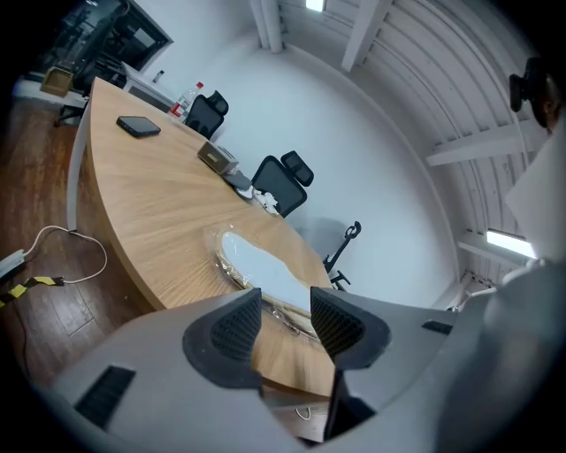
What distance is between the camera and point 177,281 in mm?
106

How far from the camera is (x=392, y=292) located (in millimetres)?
1751

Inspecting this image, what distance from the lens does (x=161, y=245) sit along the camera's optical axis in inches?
4.57

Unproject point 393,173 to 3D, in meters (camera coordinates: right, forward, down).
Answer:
(1.442, 1.433, -0.668)

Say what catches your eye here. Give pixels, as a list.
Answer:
- bag (262, 265)

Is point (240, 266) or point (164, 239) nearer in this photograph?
point (164, 239)

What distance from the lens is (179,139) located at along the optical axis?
0.36 m

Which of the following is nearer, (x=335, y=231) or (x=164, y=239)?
(x=164, y=239)

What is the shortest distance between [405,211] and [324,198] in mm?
1218

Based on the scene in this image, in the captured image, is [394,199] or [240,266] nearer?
[240,266]

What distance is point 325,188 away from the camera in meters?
1.58

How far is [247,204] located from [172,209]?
0.31 metres

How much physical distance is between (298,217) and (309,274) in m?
1.25

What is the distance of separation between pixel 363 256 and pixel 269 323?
75.41 inches

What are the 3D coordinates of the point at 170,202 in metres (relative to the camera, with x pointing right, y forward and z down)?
(-0.179, 0.169, -0.034)

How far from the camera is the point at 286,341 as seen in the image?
152mm

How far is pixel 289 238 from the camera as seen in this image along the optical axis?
0.61m

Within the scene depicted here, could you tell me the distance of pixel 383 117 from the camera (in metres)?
1.29
